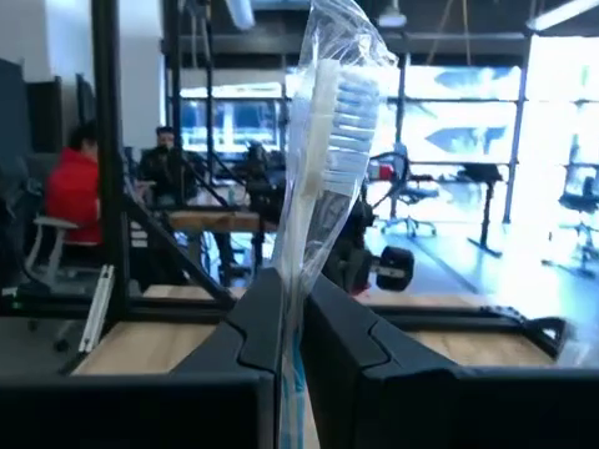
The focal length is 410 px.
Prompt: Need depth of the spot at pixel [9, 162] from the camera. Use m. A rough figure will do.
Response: I'd estimate 2.76 meters.

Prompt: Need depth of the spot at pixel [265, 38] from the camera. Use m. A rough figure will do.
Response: I'd estimate 4.12 meters.

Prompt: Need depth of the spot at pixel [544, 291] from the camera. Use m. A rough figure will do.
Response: I'd estimate 3.09 meters.

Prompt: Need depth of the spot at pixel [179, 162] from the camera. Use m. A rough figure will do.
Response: I'd estimate 1.85 meters.

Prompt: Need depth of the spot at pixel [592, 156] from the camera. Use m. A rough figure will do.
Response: I'd estimate 4.46 meters.

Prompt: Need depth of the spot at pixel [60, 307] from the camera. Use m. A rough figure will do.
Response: I'd estimate 0.71 meters.

